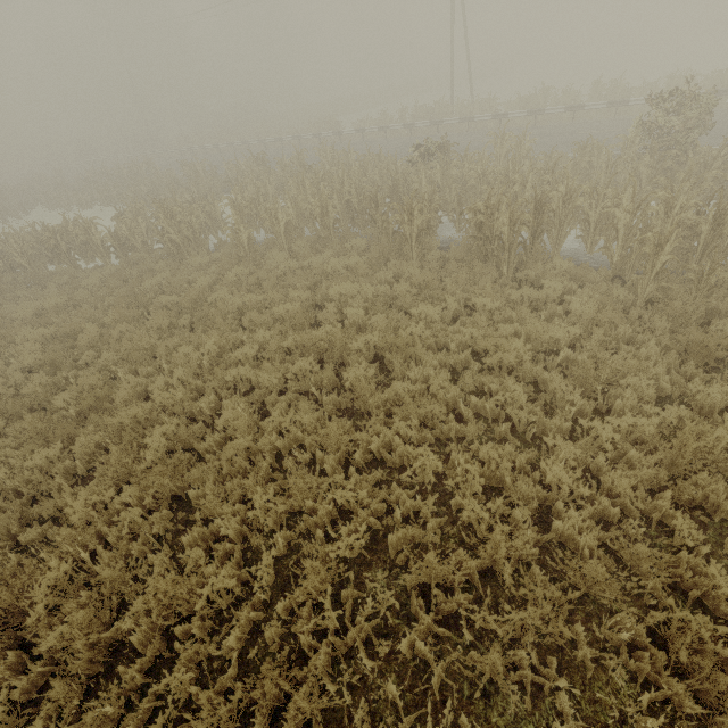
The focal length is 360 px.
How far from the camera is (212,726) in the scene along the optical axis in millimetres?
3482

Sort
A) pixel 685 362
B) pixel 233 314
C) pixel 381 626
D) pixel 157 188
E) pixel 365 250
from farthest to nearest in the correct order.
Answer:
pixel 157 188
pixel 365 250
pixel 233 314
pixel 685 362
pixel 381 626

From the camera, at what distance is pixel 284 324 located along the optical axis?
8.17 m

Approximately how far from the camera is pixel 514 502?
445 centimetres

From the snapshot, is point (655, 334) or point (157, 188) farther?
point (157, 188)

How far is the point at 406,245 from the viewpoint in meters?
9.78

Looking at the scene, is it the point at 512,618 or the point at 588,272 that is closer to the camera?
the point at 512,618

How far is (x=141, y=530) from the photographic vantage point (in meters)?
5.23

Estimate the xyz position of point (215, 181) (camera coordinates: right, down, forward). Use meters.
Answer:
(-8.31, -10.22, 20.38)

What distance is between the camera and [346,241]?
12008 millimetres

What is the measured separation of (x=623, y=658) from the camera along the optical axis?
3.28 metres

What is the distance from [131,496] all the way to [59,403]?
3.50 m

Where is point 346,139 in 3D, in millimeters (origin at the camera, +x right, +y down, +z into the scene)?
(-1427, -18178, 29453)

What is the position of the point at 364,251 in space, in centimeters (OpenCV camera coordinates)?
(2, -335, 1088)

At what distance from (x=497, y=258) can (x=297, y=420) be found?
6.24 meters

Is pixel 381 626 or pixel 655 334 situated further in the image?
pixel 655 334

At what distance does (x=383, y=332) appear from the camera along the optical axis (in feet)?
24.7

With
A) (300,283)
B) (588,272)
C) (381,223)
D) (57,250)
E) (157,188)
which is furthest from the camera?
(157,188)

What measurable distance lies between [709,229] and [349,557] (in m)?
8.79
